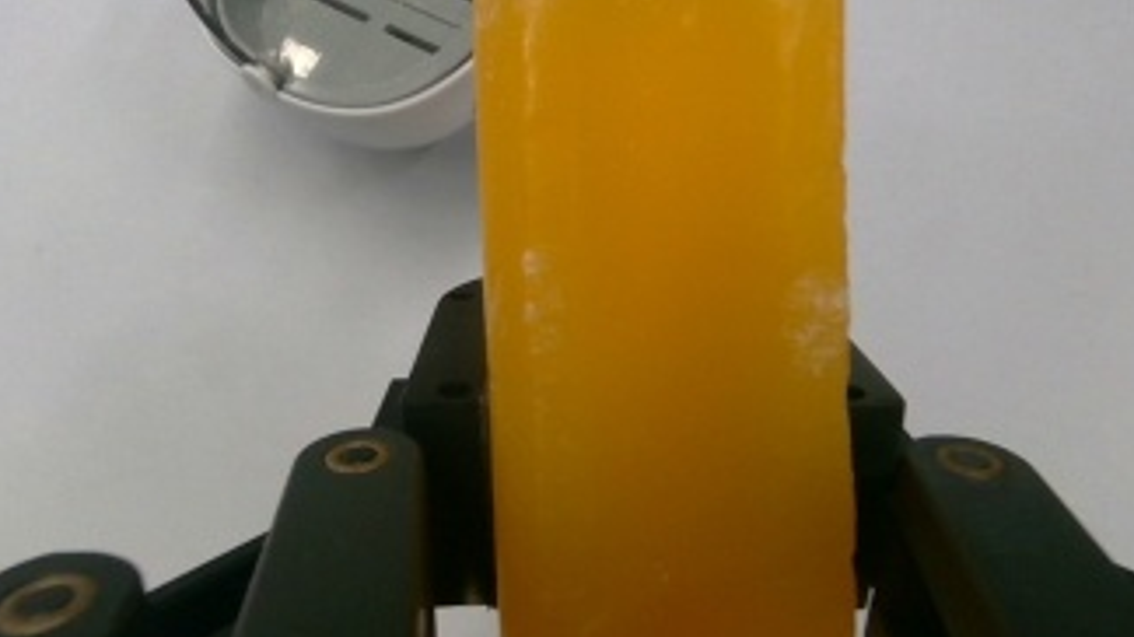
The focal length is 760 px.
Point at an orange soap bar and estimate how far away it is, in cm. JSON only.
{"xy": [659, 75], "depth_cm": 7.1}
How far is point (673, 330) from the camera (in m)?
0.07
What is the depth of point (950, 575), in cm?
6.5
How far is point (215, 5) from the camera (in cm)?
17.8
